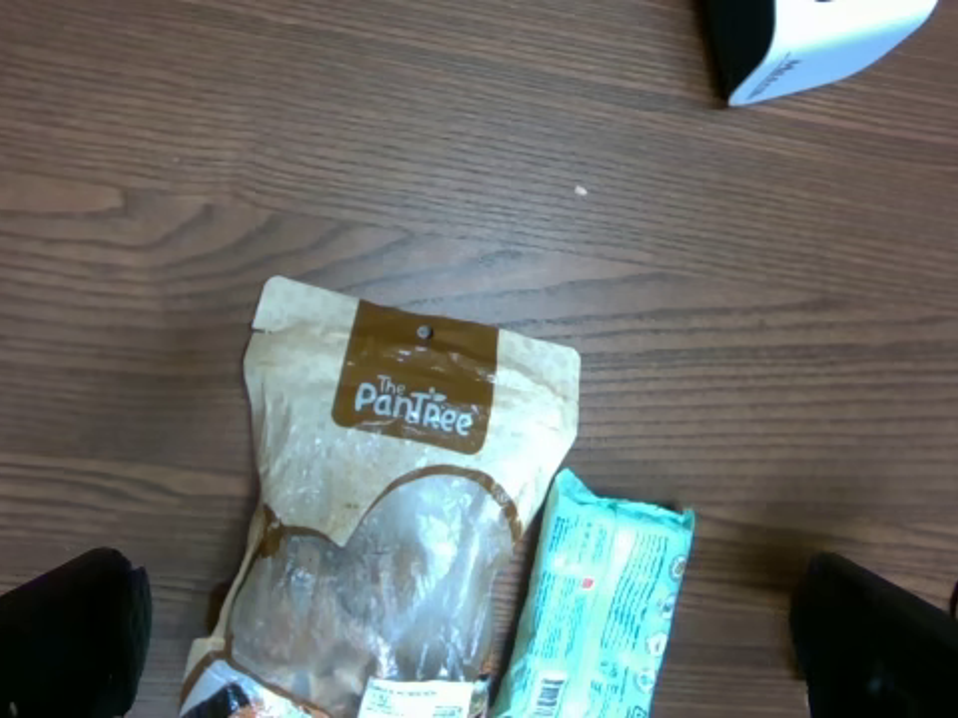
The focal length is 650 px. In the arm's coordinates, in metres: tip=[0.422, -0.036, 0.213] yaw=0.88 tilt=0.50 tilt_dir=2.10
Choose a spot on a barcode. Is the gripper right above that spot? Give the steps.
Barcode: at (551, 685)
Going straight down, the gripper lands at: (369, 443)
Gap right in the picture ≈ 0.087 m
Gap up in the picture ≈ -0.116 m
Picture right, in the arm's axes = (cos(yaw), sin(yaw)) = (cos(0.88), sin(0.88)) = (0.637, 0.771)
Picture up, in the arm's axes = (-sin(yaw), cos(yaw)) = (-0.771, 0.637)
Move = gap right × picture right + gap up × picture up = 0.087 × (0.637, 0.771) + (-0.116) × (-0.771, 0.637) = (0.145, -0.007) m
New position = tip + move = (0.422, -0.036) + (0.145, -0.007) = (0.567, -0.043) m
Distance to move = √(0.145² + (-0.007)²) = 0.145 m
Lined up (within 0.02 m)? 0.145 ≥ 0.02, so no
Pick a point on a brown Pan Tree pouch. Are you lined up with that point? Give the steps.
Brown Pan Tree pouch: at (418, 407)
Going straight down, the gripper lands at: (369, 443)
Gap right in the picture ≈ 0.021 m
Gap up in the picture ≈ 0.015 m
Picture right, in the arm's axes = (cos(yaw), sin(yaw)) = (cos(0.88), sin(0.88)) = (0.637, 0.771)
Picture up, in the arm's axes = (-sin(yaw), cos(yaw)) = (-0.771, 0.637)
Move = gap right × picture right + gap up × picture up = 0.021 × (0.637, 0.771) + 0.015 × (-0.771, 0.637) = (0.002, 0.026) m
New position = tip + move = (0.422, -0.036) + (0.002, 0.026) = (0.424, -0.010) m
Distance to move = √(0.002² + 0.026²) = 0.026 m
Lined up (within 0.02 m)? 0.026 ≥ 0.02, so no
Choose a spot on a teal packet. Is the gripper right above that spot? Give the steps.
Teal packet: at (595, 625)
Going straight down, the gripper lands at: (369, 443)
Gap right in the picture ≈ 0.109 m
Gap up in the picture ≈ -0.089 m
Picture right, in the arm's axes = (cos(yaw), sin(yaw)) = (cos(0.88), sin(0.88)) = (0.637, 0.771)
Picture up, in the arm's axes = (-sin(yaw), cos(yaw)) = (-0.771, 0.637)
Move = gap right × picture right + gap up × picture up = 0.109 × (0.637, 0.771) + (-0.089) × (-0.771, 0.637) = (0.138, 0.027) m
New position = tip + move = (0.422, -0.036) + (0.138, 0.027) = (0.560, -0.009) m
Distance to move = √(0.138² + 0.027²) = 0.141 m
Lined up (within 0.02 m)? 0.141 ≥ 0.02, so no
